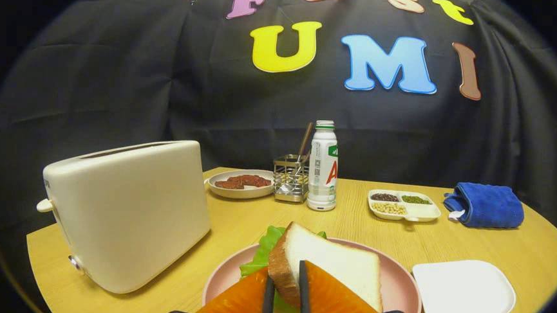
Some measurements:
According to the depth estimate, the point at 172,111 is 1.048 meters from the camera.
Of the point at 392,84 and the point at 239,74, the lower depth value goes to the point at 392,84.
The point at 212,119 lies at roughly 0.965 meters from the camera.
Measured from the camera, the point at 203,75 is 0.961 meters away.
